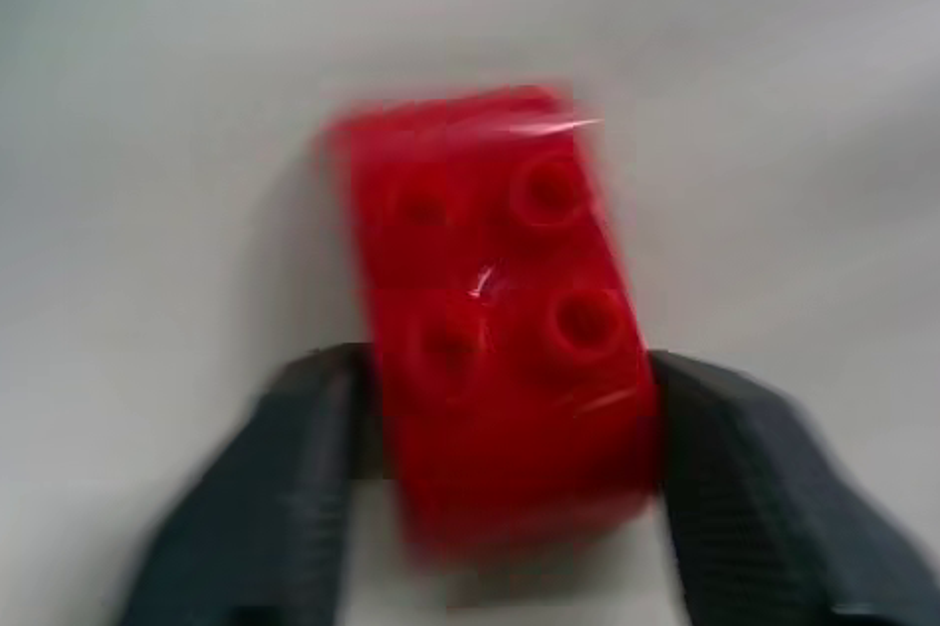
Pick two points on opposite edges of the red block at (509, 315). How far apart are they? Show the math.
Physical size ≈ 3.0 cm
Edge pixels: (372, 341), (628, 294)
Apparent size = √((628 - 372)² + (341 - 294)²) = 260 px
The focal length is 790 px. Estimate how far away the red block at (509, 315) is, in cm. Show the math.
Depth = focal length · physical size / apparent size = 790 · 3.0 / 260 = 9.1 cm
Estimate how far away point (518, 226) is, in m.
0.09
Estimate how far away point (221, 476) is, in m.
0.07
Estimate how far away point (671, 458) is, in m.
0.09
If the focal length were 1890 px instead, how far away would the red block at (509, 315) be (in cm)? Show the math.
Depth = focal length · physical size / apparent size = 1890 · 3.0 / 260 = 21.8 cm
